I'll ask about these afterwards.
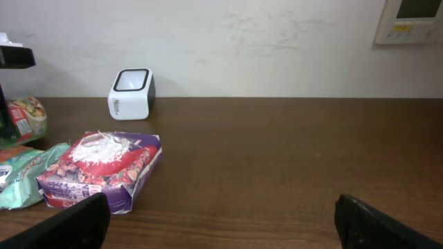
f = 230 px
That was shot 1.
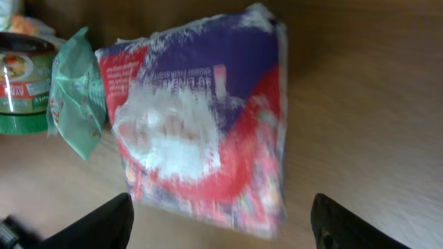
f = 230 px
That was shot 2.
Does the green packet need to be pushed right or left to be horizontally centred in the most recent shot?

Right

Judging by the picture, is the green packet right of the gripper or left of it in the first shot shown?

Left

